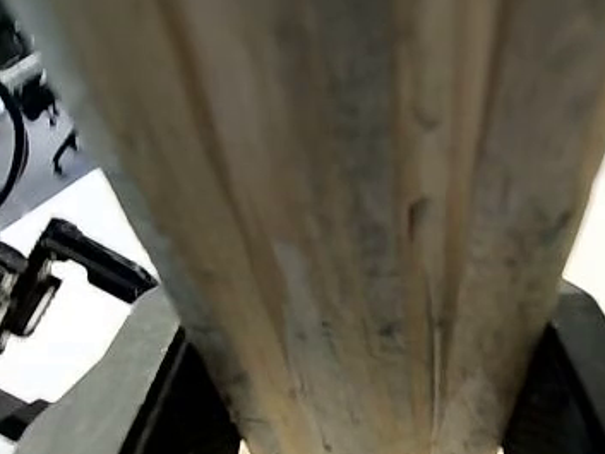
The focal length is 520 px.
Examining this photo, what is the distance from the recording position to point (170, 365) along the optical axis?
6.4 centimetres

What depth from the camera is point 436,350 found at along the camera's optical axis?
0.06 m

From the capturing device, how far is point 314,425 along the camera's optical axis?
6.9 centimetres

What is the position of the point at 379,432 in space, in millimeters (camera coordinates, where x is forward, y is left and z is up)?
(68, -10, -27)

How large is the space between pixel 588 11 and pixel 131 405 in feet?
0.19

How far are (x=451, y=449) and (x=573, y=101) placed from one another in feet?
0.17

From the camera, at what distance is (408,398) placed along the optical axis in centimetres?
6.3

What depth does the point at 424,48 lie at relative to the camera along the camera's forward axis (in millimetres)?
41

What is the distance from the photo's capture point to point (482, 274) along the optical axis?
0.172 ft

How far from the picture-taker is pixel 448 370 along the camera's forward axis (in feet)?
0.20

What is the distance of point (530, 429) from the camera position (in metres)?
0.06

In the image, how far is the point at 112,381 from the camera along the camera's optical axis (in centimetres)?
6.3

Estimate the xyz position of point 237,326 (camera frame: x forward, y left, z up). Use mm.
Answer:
(59, 7, -11)

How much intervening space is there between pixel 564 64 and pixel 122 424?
56 mm

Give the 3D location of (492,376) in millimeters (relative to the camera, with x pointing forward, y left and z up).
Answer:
(62, -24, -19)

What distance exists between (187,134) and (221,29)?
0.01 m
